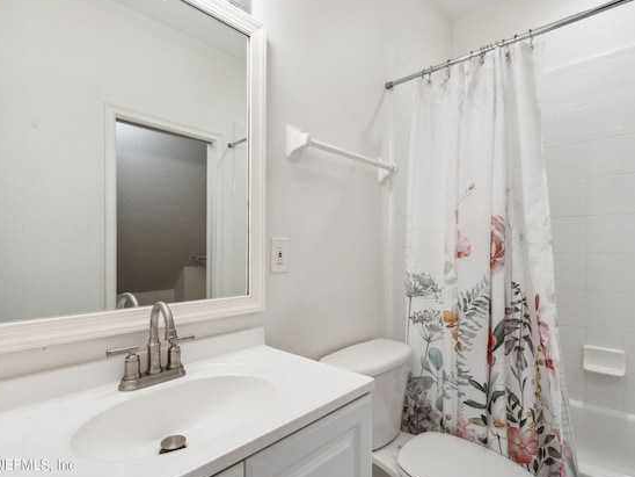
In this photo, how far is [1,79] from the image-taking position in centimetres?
76

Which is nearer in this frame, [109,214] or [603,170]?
[109,214]

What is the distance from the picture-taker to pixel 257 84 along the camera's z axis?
3.85 ft

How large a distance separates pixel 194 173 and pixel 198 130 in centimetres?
13

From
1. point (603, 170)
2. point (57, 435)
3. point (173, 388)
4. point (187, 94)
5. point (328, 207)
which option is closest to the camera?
point (57, 435)

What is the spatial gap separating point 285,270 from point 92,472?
0.81 metres

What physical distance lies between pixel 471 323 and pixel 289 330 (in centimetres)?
70

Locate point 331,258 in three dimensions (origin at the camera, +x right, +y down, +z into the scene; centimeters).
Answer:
(6, 8, 146)

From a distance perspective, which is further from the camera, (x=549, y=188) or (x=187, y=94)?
(x=549, y=188)

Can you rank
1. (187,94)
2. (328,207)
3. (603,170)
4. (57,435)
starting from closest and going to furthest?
(57,435), (187,94), (328,207), (603,170)

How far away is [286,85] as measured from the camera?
1293mm

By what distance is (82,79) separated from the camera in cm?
87

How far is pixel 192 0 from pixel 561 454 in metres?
1.87

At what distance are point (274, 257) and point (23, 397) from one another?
729mm

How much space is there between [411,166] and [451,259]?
0.45 m

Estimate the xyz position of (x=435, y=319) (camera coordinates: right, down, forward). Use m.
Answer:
(0.49, 0.34, 1.47)

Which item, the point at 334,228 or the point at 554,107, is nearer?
the point at 334,228

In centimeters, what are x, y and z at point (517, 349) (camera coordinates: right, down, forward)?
(73, 41, 128)

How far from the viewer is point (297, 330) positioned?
1314 mm

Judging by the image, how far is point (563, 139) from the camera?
1.82 meters

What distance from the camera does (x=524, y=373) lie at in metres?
1.27

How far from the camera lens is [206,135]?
111 centimetres

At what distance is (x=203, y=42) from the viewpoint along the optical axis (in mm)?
1090
